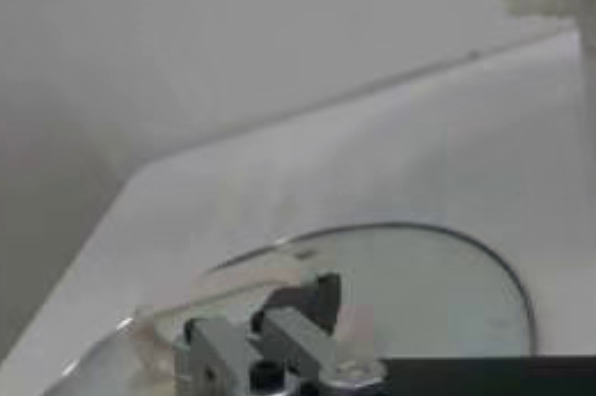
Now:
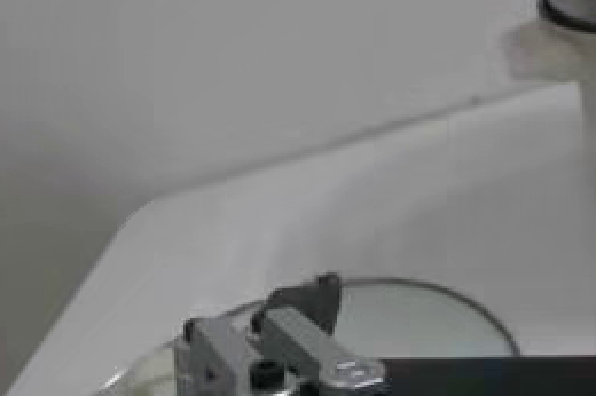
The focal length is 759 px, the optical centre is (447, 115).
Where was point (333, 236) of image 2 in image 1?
[335, 186]
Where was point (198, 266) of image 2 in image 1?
[201, 219]
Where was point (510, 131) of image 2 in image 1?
[509, 82]
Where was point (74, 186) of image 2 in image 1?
[76, 148]
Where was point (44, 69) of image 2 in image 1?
[42, 31]
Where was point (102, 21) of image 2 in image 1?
out of view
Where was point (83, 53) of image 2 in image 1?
[81, 14]
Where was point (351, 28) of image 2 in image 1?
out of view
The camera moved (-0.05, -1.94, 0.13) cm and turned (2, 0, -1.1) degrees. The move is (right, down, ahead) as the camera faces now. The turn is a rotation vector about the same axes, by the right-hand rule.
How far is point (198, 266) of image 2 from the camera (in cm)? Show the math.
Same point in image 1: (201, 219)
Lens distortion: small
With the camera's turn undone = (201, 219) rotated by (-2, 0, 1.1) degrees = (197, 241)
Disparity in y = 241 − 266 = -25 px
Pixels from centre = 241 − 115 = 126 px
Depth = (focal length × move down − pixels from centre × move ahead) ÷ disparity = (759 × (-1.94) − 126 × 0.13) ÷ (-25) = (-1472.46 − 16.38) ÷ (-25) = -1488.84 ÷ (-25) = 59.6 cm
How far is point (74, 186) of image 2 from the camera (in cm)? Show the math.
Same point in image 1: (76, 148)
Lens distortion: small
With the camera's turn undone = (76, 148) rotated by (-2, 0, 1.1) degrees = (74, 167)
Disparity in y = 167 − 186 = -19 px
Pixels from centre = 167 − 115 = 52 px
Depth = (focal length × move down − pixels from centre × move ahead) ÷ disparity = (759 × (-1.94) − 52 × 0.13) ÷ (-19) = (-1472.46 − 6.76) ÷ (-19) = -1479.22 ÷ (-19) = 77.9 cm
